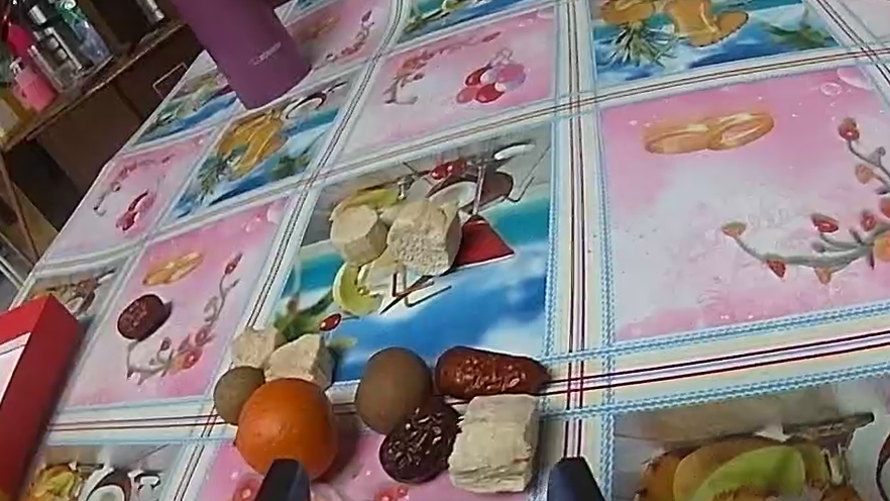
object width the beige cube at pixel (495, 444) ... 20 mm
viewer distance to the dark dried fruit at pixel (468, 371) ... 178 mm
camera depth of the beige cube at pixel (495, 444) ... 150 mm
